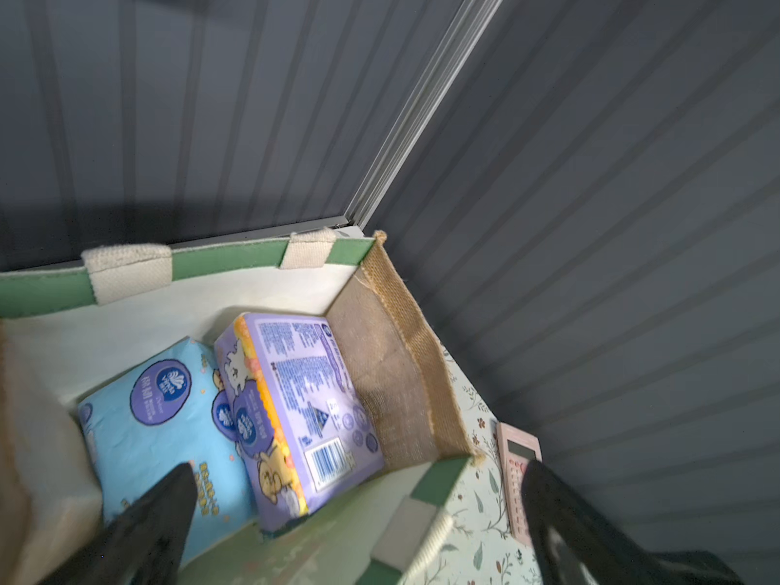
Poking the blue pack located at x=148, y=423 so it moves toward the image's vertical centre line: left or right side?
[1] right
[2] left
[2] left

From the camera's view, can you rule out the cartoon-printed pack located at x=287, y=409 being to the right of the blue pack located at x=148, y=423?
[1] no
[2] yes
[1] no

